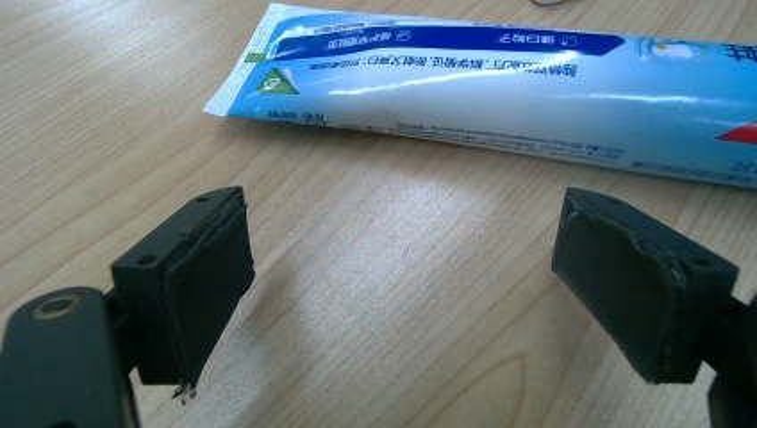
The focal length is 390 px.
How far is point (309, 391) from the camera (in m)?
0.100
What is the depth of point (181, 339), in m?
0.067
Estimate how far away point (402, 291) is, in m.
0.110
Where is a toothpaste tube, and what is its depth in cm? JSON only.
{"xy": [627, 102], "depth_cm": 10.1}
